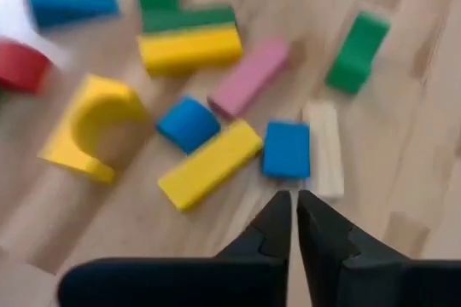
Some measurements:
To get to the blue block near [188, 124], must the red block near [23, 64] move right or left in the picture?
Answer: right
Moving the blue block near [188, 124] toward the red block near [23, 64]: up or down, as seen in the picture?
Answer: up
